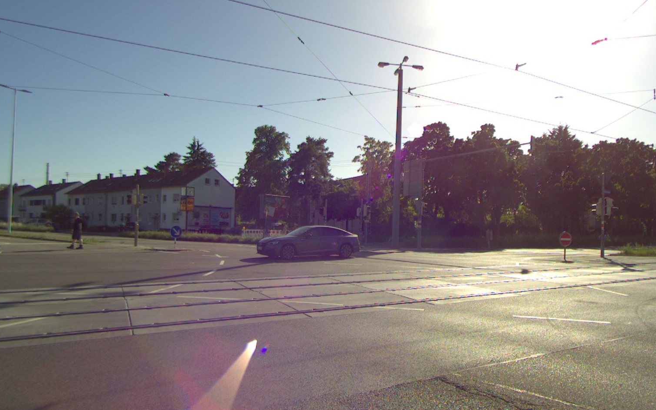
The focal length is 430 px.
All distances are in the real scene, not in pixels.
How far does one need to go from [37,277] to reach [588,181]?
56370mm

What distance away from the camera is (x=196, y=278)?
10.7 m

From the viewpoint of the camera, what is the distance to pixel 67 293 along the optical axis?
28.4 feet

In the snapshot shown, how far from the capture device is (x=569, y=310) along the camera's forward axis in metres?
7.06

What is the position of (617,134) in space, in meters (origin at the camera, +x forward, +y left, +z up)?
(50.52, -35.25, 8.22)

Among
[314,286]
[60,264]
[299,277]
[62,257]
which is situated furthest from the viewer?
[62,257]

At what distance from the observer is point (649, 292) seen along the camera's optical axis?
29.3ft

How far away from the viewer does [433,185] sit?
1850 inches

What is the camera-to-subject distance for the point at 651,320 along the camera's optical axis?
6.33 m

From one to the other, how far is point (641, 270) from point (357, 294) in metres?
10.7

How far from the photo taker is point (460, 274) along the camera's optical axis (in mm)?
12016

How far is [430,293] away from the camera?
886cm

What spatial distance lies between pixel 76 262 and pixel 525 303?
13328 millimetres

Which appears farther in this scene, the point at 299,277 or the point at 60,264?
the point at 60,264

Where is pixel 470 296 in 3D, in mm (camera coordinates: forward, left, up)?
(8478, -2903, -1781)

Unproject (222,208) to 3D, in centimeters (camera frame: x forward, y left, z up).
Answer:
(6719, 1631, -64)

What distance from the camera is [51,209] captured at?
81400mm

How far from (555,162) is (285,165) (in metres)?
42.1

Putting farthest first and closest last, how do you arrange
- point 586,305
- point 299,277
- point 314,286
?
1. point 299,277
2. point 314,286
3. point 586,305

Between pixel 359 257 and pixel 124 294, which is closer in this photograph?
pixel 124 294

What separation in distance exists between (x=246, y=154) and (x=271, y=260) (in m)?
66.8

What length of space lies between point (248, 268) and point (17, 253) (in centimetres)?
687

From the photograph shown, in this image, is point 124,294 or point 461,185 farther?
point 461,185
